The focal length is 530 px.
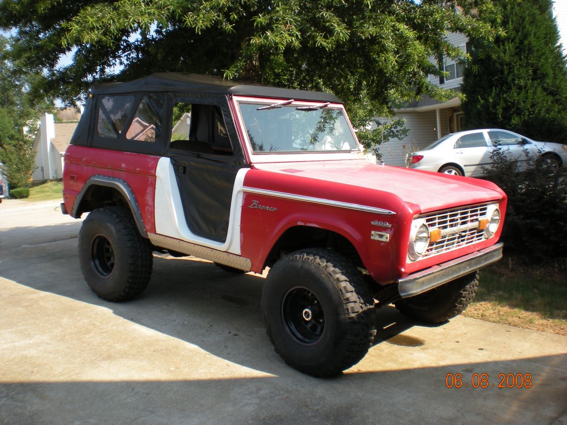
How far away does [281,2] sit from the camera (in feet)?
20.6

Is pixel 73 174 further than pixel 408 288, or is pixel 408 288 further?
pixel 73 174

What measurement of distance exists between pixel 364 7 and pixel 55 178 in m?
39.8

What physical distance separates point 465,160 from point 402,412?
10.9m

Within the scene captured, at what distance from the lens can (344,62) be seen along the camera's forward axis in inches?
306

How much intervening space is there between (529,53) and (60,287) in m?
13.6

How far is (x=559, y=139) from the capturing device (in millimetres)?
14578

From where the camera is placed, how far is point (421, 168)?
13.3m

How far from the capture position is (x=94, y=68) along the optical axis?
25.5ft

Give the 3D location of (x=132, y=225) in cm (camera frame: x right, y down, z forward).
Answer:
(-152, 13, 534)

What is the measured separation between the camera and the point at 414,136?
25516mm

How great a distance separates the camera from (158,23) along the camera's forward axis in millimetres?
6840

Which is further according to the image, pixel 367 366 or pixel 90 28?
pixel 90 28

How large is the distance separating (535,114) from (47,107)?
12274mm

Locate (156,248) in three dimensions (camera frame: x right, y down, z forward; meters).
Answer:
(-1.34, 0.38, 5.63)

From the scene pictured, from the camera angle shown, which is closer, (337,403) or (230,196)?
(337,403)

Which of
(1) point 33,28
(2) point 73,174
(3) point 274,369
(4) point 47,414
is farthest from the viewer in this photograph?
(1) point 33,28

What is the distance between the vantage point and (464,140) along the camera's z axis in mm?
13328

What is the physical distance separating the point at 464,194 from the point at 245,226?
171cm

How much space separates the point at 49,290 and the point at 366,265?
415 cm

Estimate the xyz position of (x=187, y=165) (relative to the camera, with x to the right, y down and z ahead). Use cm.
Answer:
(-86, -43, 481)

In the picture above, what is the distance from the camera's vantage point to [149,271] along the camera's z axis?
534 cm

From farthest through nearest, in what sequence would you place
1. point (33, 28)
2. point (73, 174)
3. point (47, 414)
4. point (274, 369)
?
1. point (33, 28)
2. point (73, 174)
3. point (274, 369)
4. point (47, 414)
